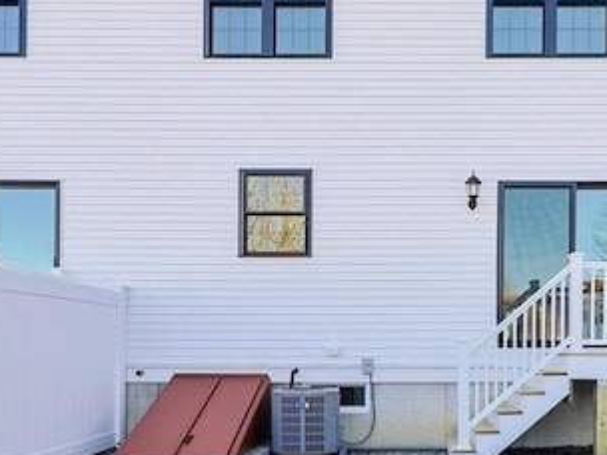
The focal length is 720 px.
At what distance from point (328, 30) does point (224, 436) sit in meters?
4.26

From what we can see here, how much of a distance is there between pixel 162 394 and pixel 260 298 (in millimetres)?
1360

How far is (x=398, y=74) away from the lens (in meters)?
7.67

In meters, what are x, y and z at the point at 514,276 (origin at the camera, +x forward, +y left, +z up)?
(7.53, -2.24, -0.51)

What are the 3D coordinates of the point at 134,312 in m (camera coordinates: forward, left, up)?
(7.95, 1.76, -0.89)

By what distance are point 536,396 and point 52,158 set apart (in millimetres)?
5529

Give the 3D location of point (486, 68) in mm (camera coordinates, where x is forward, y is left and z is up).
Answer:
(7573, -1972, 1712)

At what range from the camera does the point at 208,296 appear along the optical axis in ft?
25.8

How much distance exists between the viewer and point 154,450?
6.87 metres

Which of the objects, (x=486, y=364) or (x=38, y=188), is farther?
(x=38, y=188)

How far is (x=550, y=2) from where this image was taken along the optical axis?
7.50 m

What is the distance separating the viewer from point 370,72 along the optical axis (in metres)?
7.71

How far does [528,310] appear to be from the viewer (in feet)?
24.1

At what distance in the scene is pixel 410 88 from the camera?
766 centimetres

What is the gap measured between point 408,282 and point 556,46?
2.99m

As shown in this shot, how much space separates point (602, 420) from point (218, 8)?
18.8ft

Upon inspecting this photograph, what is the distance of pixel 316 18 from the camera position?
7819mm

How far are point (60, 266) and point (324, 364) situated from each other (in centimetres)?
300

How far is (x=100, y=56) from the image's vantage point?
799 cm
